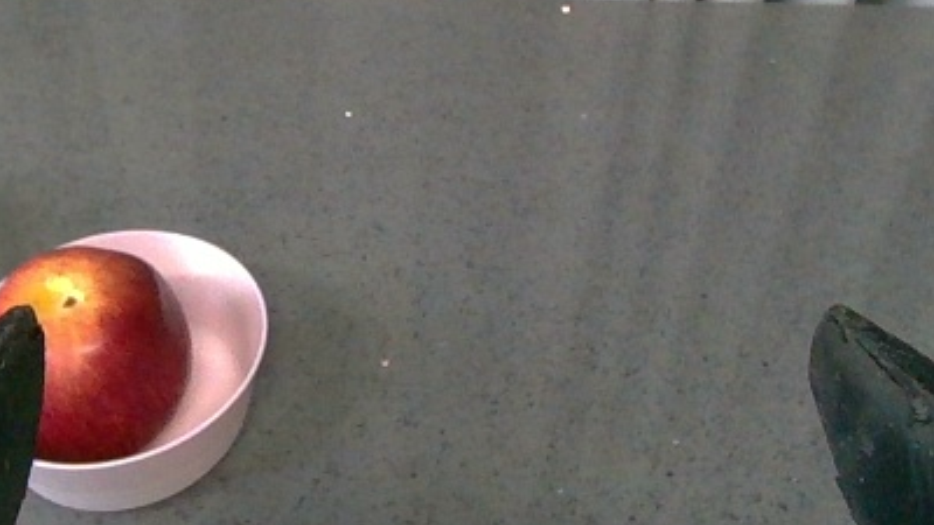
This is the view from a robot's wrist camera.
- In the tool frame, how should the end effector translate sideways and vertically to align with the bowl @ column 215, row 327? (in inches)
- 2.6 in left, then 8.2 in down.
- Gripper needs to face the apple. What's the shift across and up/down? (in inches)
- 4.0 in left, then 6.5 in down.
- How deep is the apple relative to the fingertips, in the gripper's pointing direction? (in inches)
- 6.7 in.
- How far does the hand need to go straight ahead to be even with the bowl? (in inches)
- 9.0 in.
